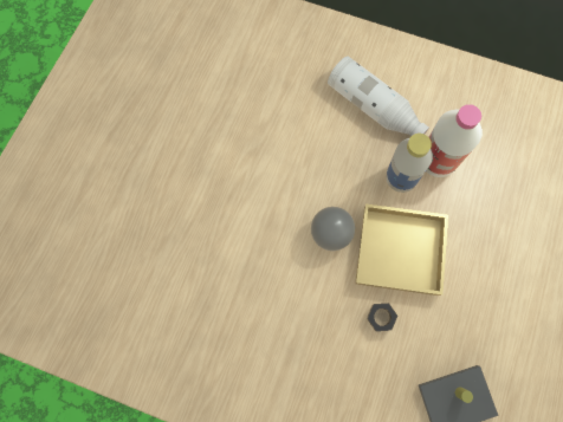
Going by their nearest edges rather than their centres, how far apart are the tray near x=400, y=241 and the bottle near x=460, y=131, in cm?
approx. 6.8 centimeters
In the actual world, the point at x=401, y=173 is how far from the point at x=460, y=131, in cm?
approx. 10.1 centimeters
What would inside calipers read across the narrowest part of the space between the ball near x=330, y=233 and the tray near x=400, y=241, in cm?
approx. 1.1 centimeters
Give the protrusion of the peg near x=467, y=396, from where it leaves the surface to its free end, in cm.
approx. 3.4 centimeters
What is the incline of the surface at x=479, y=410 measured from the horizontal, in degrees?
approx. 0°
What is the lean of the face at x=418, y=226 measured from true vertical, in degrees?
approx. 90°
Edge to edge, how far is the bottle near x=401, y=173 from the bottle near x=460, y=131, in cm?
approx. 1.1 centimeters
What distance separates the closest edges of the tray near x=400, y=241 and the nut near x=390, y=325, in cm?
approx. 2.1 centimeters
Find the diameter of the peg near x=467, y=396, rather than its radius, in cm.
approx. 1.5 centimeters
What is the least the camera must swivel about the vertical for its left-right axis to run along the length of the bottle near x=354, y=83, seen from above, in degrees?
approx. 42°
